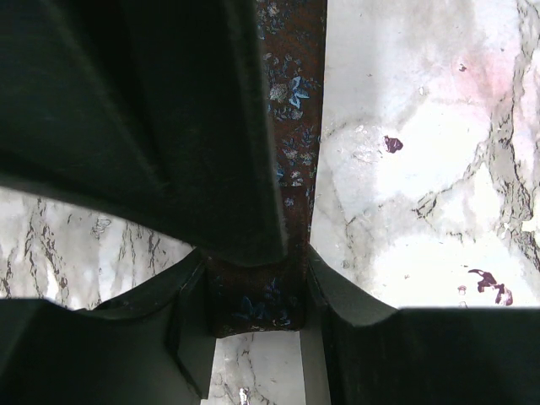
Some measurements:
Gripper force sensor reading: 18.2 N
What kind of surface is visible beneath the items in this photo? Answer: The surface is pale with grey, marble-like veining and a few dark reddish marks.
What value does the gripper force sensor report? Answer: The gripper force sensor reports 18.2 N.
what is distance of the spot at pixel (417, 199) to the camera
Report lengths in inches. A rough figure will do. Answer: 6 in.
distance camera the strip at (297, 126)
Report lengths in inches. A rough figure will do. Answer: 6 in.
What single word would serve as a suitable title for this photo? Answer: Grasping
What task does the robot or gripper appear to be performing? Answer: The gripper appears to be grasping or handling a long strip of patterned fabric.
